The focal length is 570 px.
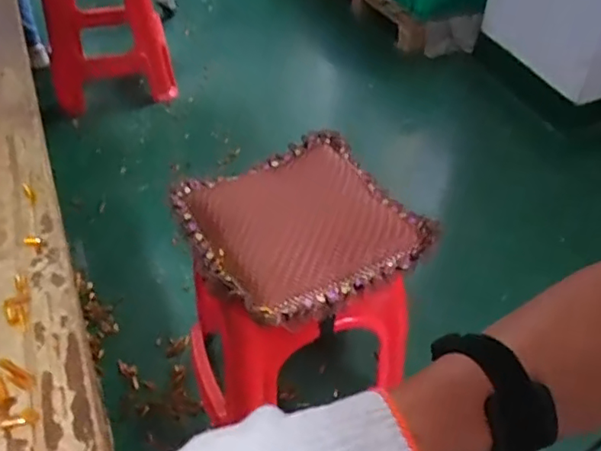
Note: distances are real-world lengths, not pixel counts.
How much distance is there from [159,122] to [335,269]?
1.296 metres

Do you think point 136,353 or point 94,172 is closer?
point 136,353

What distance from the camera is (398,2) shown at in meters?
2.387

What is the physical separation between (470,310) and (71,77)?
5.263 feet

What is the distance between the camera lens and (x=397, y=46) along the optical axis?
8.606 ft

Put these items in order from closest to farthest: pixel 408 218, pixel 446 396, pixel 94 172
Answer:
pixel 446 396 < pixel 408 218 < pixel 94 172

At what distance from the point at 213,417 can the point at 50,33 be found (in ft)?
4.812

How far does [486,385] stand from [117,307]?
1248 mm

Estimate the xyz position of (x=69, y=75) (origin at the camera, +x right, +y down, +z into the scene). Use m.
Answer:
(-0.809, -0.528, 2.006)

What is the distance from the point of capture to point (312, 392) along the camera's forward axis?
129.1 centimetres

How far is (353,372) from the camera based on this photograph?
1283mm

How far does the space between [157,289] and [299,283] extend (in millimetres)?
695

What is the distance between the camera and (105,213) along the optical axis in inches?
63.99

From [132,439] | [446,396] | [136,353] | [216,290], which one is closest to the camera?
[446,396]

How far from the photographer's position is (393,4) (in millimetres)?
2411

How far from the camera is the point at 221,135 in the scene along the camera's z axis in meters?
1.887

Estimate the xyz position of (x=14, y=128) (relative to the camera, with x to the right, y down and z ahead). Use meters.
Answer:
(-0.310, -0.105, 0.621)

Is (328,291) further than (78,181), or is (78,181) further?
(78,181)

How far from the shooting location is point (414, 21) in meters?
2.458

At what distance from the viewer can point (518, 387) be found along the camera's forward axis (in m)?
0.278

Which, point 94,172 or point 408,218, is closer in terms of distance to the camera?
point 408,218

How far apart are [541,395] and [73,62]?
2.027 metres

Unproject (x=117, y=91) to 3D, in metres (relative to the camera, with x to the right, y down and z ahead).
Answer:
(-0.641, -0.470, 2.010)
